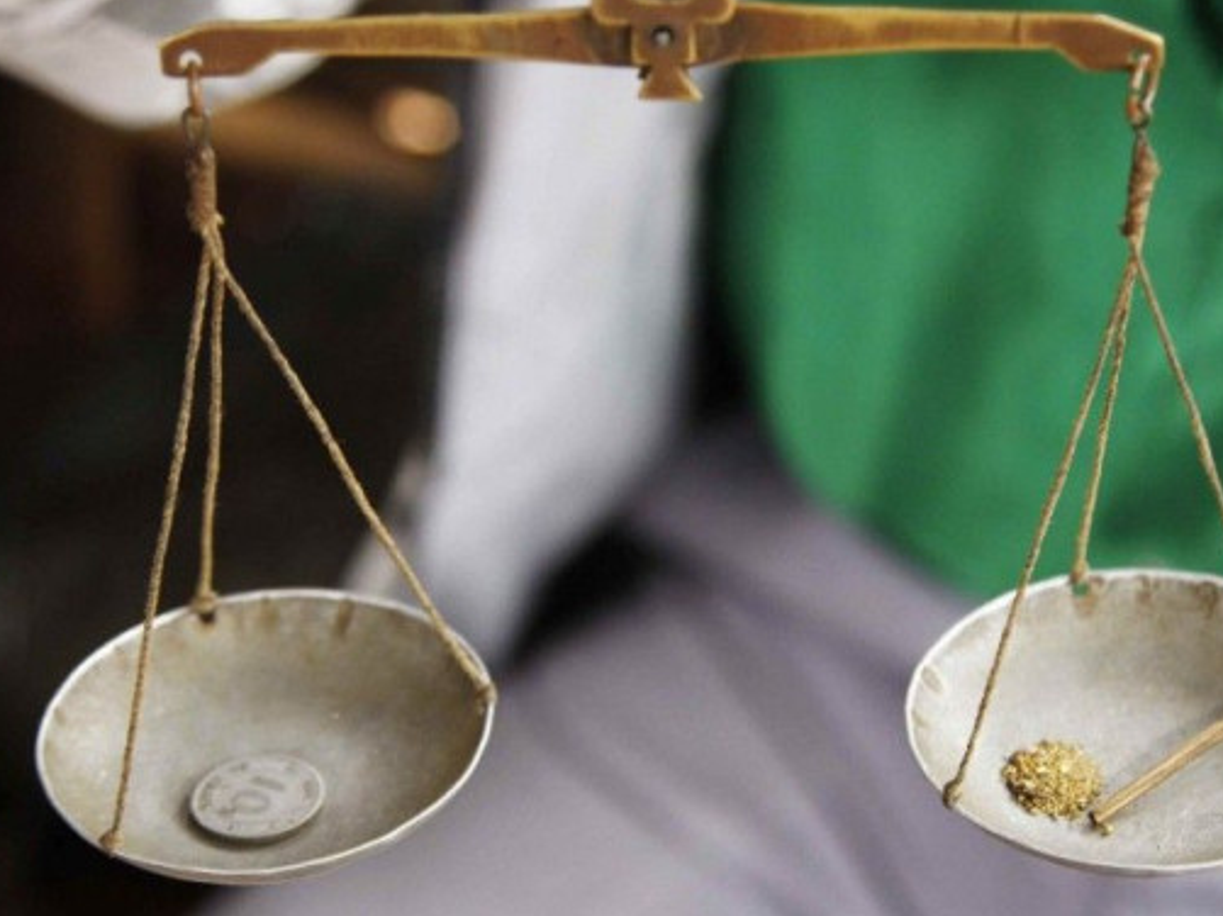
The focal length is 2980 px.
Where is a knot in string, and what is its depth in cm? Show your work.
Pixel: (1141, 186)
Edges: (1136, 249), (1146, 120)
Apparent size = sqrt((1146 - 1136)^2 + (249 - 120)^2) = 129 px
True size: about 2.0 cm
Distance from the camera = focal length * true size / apparent size = 2980 * 2.0 / 129 = 46.2 cm
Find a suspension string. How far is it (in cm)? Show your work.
Pixel: (1104, 420)
Edges: (951, 800), (1156, 69)
Apparent size = sqrt((1156 - 951)^2 + (800 - 69)^2) = 759 px
True size: about 11.9 cm
Distance from the camera = focal length * true size / apparent size = 2980 * 11.9 / 759 = 46.7 cm
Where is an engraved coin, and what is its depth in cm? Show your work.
Pixel: (257, 797)
Edges: (191, 807), (325, 788)
Apparent size = sqrt((325 - 191)^2 + (807 - 788)^2) = 135 px
True size: about 2.3 cm
Distance from the camera = focal length * true size / apparent size = 2980 * 2.3 / 135 = 50.8 cm
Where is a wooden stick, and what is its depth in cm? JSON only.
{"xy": [1180, 758], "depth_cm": 51.4}
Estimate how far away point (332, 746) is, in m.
0.53
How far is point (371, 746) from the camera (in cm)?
52.9
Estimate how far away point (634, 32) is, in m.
0.46
